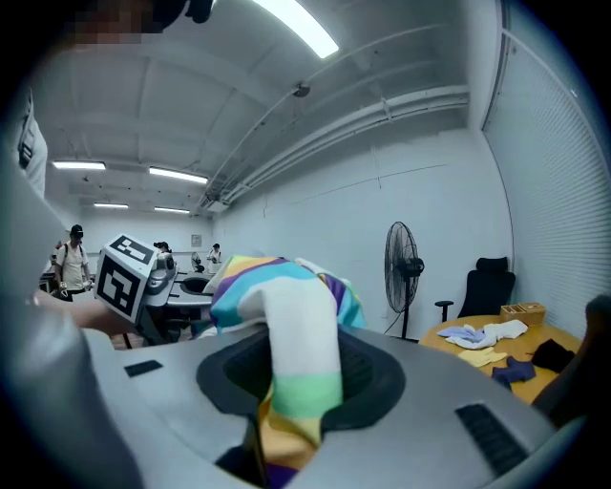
[INFO] depth order the surface at (427,283) vs the surface at (177,239) - farther: The surface at (177,239)
[INFO] measured depth of the surface at (390,133): 1.47 meters
[INFO] the surface at (264,144) rearward offset from the surface at (330,200): 0.35 meters
